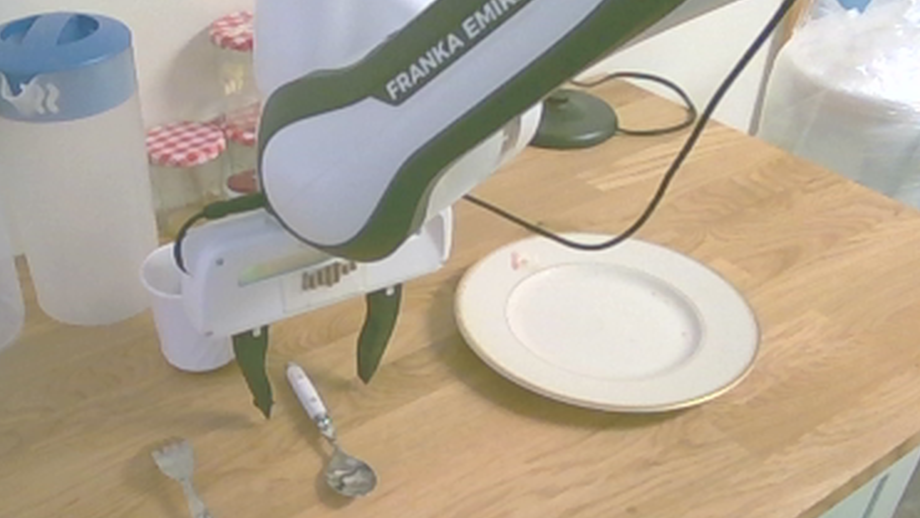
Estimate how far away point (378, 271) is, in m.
0.696
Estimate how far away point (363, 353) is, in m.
0.765
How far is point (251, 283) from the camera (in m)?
0.646
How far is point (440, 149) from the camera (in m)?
0.435
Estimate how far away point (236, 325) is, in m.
0.661
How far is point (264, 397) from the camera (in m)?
0.724
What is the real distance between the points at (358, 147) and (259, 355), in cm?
27.5
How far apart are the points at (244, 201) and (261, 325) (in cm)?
9.8
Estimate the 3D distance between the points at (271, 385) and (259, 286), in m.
0.099
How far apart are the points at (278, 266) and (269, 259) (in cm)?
1.1
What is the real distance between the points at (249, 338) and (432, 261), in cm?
14.7
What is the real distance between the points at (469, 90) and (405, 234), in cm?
8.7
